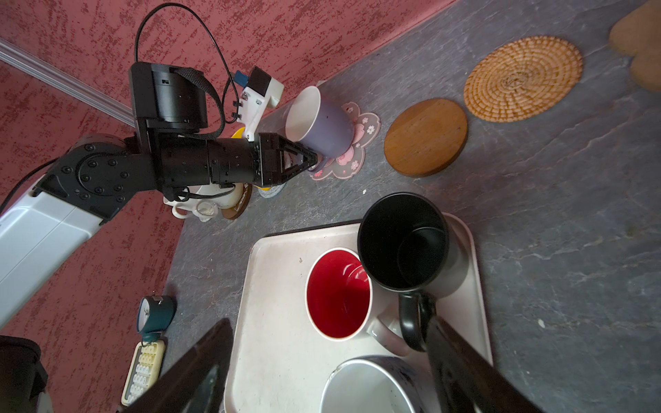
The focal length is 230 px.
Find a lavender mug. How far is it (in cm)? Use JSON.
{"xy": [322, 122], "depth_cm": 33.8}
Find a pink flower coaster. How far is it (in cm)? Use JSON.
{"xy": [361, 143], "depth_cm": 39.7}
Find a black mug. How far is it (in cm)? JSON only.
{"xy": [402, 243], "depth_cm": 28.5}
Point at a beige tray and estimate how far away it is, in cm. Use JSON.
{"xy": [279, 358], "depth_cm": 35.1}
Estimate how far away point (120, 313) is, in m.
0.644
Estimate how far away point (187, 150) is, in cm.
27.1
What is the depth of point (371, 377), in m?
0.213
